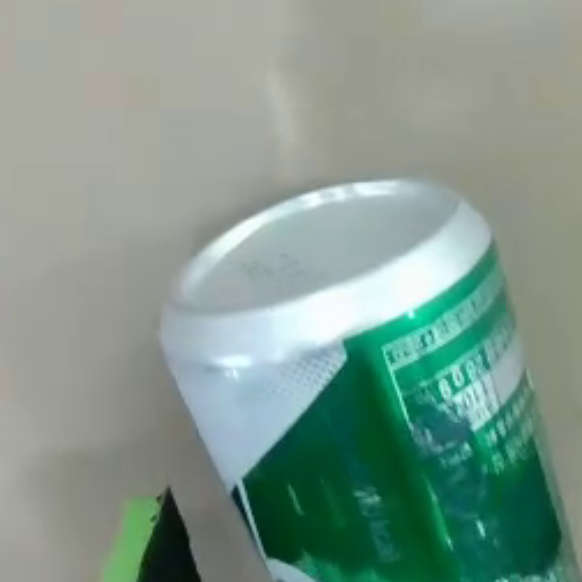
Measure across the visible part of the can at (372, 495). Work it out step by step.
Physical size ≈ 4.8 cm
Endpoints: (249, 529), (544, 450)
Size in the image = √((544 − 249)² + (529 − 450)²) = 305 px
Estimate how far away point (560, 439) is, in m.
0.17
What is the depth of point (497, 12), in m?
0.14
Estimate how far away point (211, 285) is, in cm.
12.7
